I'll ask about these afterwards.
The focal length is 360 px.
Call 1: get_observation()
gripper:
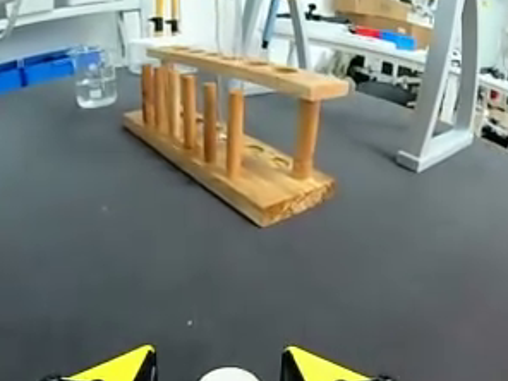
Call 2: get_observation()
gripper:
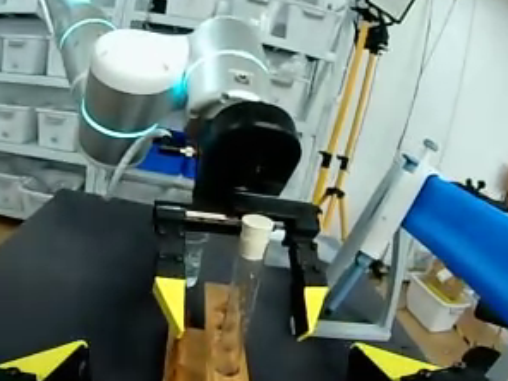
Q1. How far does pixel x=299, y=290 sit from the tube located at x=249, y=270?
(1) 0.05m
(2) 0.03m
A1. (1) 0.05m

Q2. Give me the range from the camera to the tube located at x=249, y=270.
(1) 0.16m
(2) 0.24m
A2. (2) 0.24m

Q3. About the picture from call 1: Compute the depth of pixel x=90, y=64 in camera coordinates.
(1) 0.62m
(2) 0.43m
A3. (2) 0.43m

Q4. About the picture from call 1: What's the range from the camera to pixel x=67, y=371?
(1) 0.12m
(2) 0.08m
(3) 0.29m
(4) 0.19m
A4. (1) 0.12m

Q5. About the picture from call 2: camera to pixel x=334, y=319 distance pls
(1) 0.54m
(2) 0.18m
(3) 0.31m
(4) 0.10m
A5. (1) 0.54m

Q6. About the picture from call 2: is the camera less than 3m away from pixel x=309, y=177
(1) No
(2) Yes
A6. (2) Yes

